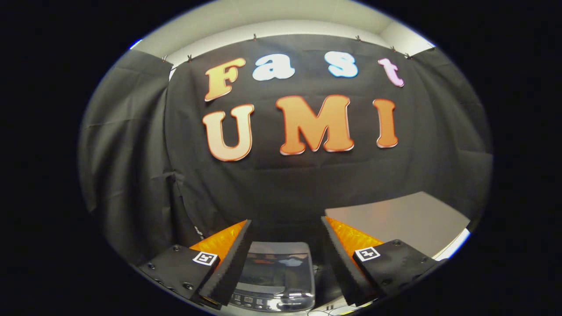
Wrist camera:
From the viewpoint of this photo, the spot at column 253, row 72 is 67 cm away.
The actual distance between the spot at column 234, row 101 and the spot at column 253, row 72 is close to 24 cm.
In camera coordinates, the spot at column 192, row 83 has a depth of 70 cm.
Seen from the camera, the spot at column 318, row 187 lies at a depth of 74 cm.
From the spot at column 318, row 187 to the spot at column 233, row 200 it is 50 cm.
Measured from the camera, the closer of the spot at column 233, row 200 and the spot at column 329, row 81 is the spot at column 329, row 81.
